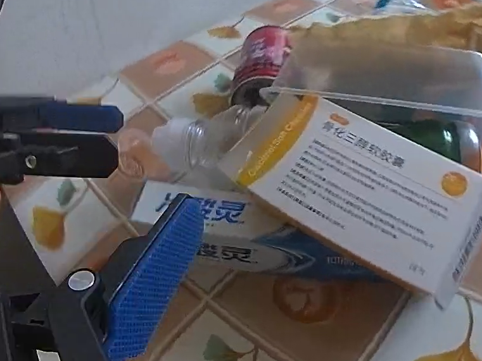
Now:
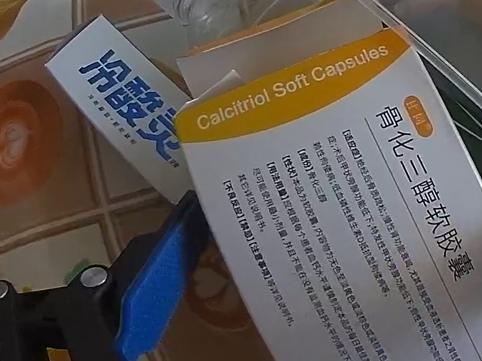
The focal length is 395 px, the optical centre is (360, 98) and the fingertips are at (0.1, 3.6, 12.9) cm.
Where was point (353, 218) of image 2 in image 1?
[339, 169]
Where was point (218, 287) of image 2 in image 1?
[304, 297]
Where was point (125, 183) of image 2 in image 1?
[212, 275]
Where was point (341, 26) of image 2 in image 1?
[284, 108]
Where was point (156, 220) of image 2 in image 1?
[243, 284]
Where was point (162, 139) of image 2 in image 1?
[227, 215]
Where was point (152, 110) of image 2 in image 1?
[213, 206]
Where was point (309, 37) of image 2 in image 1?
[272, 121]
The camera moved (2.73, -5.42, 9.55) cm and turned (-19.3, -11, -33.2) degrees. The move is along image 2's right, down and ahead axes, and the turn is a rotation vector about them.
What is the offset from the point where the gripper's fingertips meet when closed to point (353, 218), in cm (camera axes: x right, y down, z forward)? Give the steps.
Match in image 1: (339, 169)
Lens distortion: small
Without the rotation = (339, 169) rotated by (19.3, 11, 33.2) degrees = (414, 40)
Disparity in y = 40 - 218 = -178 px
Pixels from centre = 40 - 98 = -58 px
Depth = (focal length * move down - pixels from centre * move ahead) / disparity = (395 * (-5.42) - (-58) * 9.55) / (-178) = (-2140.9 - (-553.9)) / (-178) = -1587 / (-178) = 8.9 cm
Right of the camera = (x - centre x) * depth / focal length = (353 - 360) * 8.9 / 395 = -0.2 cm
Down from the camera = (y - centre y) * depth / focal length = (218 - 98) * 8.9 / 395 = 2.7 cm
From the fingertips = (right, down, depth) - fingertips = (-0.2, 2.7, 8.9) - (0.1, 3.6, 12.9) = (-0.3, -0.9, -4.0) cm
Between the fingers? no
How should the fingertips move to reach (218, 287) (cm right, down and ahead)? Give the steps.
Match in image 1: (304, 297)
Lens distortion: significant, but it mostly cancels in the depth
Without the rotation = (304, 297) rotated by (19.3, 11, 33.2) degrees = (325, 119)
Disparity in y = 119 - 287 = -168 px
Pixels from centre = 119 - 98 = 21 px
Depth = (focal length * move down - pixels from centre * move ahead) / disparity = (395 * (-5.42) - 21 * 9.55) / (-168) = (-2140.9 - 200.55) / (-168) = -2341.45 / (-168) = 13.9 cm
Right of the camera ≈ -5.7 cm
Down from the camera ≈ 7.7 cm
From the fingertips = (right, down, depth) - fingertips = (-5.7, 7.7, 13.9) - (0.1, 3.6, 12.9) = (-5.8, 4.1, 1.0) cm
Between the fingers? no
